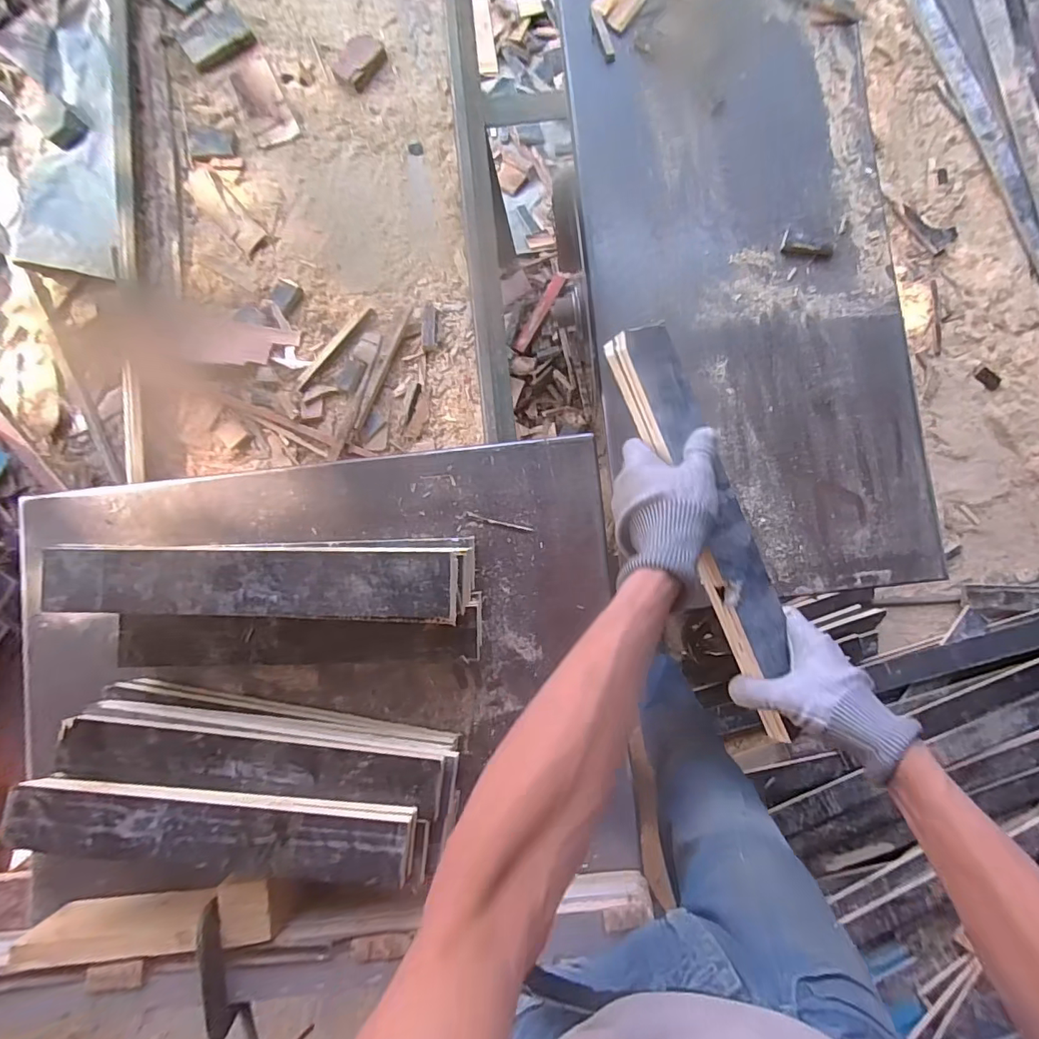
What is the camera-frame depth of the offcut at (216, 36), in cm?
74.3
